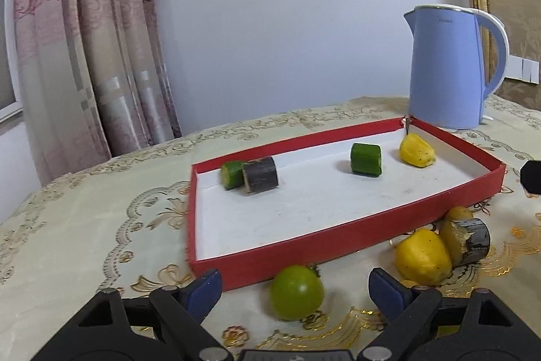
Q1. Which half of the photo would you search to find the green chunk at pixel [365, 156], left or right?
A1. right

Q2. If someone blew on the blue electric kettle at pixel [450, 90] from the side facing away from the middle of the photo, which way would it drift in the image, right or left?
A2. left

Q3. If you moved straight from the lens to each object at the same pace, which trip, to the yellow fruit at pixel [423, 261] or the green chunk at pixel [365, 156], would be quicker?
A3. the yellow fruit

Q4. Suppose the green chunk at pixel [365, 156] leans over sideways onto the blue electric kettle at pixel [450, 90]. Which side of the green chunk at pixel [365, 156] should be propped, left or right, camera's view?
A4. right

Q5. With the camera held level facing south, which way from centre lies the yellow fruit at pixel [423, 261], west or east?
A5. west

